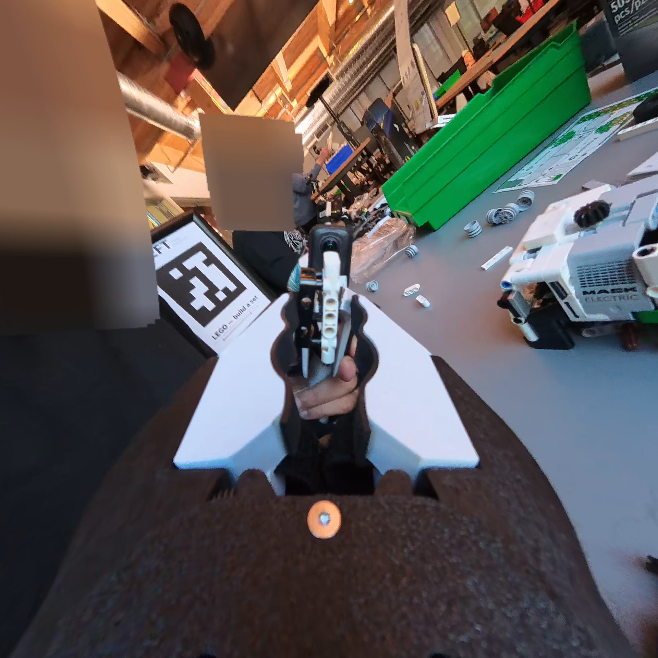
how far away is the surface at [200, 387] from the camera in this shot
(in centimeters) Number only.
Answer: 8.2
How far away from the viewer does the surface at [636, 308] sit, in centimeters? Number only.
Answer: 12.7
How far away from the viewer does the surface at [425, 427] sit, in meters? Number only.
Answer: 0.070
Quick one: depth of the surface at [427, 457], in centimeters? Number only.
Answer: 6.3
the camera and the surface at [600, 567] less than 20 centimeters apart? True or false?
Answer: True
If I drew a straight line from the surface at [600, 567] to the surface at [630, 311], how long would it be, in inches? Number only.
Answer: 4.3
